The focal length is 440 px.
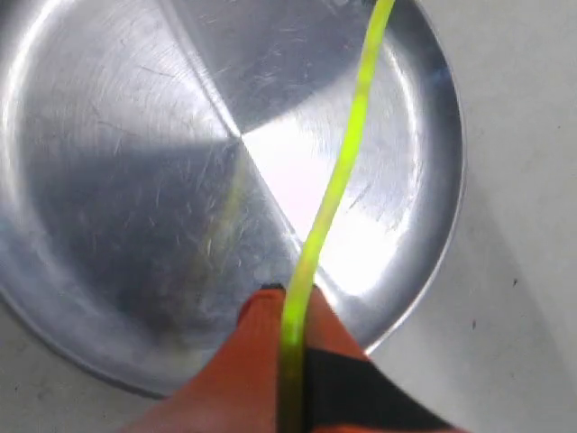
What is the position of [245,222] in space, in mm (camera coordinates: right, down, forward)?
(-22, 13, 229)

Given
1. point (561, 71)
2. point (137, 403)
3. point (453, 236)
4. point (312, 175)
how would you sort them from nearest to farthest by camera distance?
point (137, 403) < point (312, 175) < point (453, 236) < point (561, 71)

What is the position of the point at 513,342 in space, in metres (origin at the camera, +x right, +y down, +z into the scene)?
(0.137, 0.088, 0.272)

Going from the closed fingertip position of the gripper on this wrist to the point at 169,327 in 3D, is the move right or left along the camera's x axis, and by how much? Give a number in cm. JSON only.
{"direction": "left", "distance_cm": 5.7}

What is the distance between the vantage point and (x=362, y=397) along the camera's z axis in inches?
2.68

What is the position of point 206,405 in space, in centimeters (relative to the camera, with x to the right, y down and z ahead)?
(-1.2, 3.0, 6.4)

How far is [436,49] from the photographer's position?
0.258 meters

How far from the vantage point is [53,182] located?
20.3 cm

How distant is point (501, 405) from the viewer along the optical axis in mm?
265

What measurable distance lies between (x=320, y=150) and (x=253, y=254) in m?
0.068

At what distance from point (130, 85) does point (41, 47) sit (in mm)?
41

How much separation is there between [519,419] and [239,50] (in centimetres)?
26.9

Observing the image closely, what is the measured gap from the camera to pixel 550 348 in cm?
28.0

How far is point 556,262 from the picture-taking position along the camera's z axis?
0.288m

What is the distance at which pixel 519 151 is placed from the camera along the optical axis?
28.8cm

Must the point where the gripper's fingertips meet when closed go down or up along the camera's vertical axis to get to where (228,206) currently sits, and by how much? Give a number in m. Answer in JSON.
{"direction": "up", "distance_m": 0.027}

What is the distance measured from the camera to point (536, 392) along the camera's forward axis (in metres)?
0.273

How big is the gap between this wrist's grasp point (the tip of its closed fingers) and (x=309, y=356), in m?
0.039

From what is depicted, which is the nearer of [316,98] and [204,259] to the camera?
[204,259]

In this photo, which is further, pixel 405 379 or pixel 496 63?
pixel 496 63

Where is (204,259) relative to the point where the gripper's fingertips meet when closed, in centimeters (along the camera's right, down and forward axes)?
(-4.3, -0.1, 10.1)

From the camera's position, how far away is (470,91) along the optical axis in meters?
0.282

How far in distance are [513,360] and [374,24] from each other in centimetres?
21.7

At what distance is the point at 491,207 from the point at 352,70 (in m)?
0.122

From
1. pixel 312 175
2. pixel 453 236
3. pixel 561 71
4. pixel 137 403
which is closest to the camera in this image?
pixel 137 403

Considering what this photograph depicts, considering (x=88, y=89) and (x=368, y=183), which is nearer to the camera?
(x=88, y=89)

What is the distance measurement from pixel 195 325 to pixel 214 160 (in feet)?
0.269
